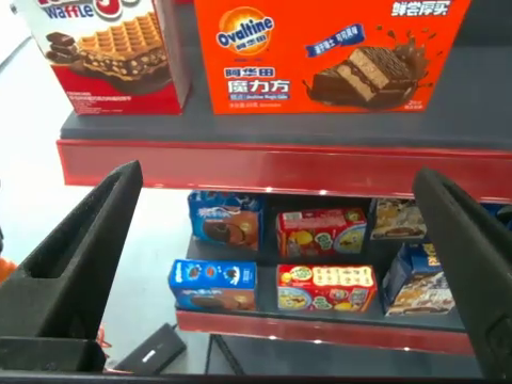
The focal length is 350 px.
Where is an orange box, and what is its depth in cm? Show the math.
Pixel: (305, 54)
Edges: (204, 57), (446, 57)
Size in the image = 446 - 204 = 242 px
Physical size ≈ 15.5 cm
Depth = focal length × physical size / size in the image = 350 × 15.5 / 242 = 22.4 cm
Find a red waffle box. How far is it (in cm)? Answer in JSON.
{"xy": [108, 43], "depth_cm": 21.9}
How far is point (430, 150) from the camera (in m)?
0.235
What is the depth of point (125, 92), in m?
0.249
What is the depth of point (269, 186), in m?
0.258
